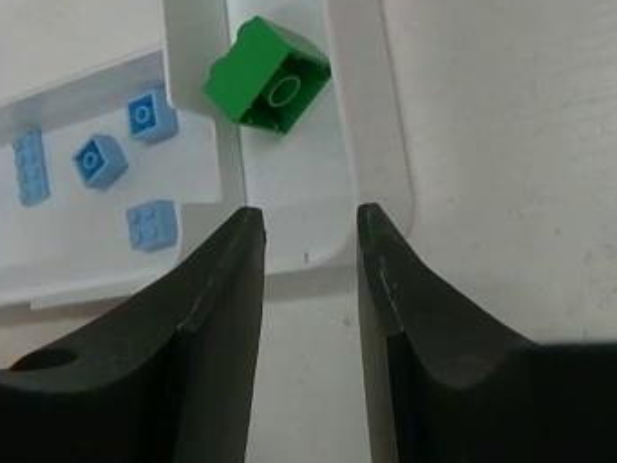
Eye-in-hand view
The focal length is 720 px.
Suppose the blue brick at [152, 221] were carried across to the other side of the gripper. Would the gripper then be to the right of it, as the camera sees it?
No

If a plan requires the blue brick at [152, 221] to be right of the gripper in the camera view, is that requirement met?
No

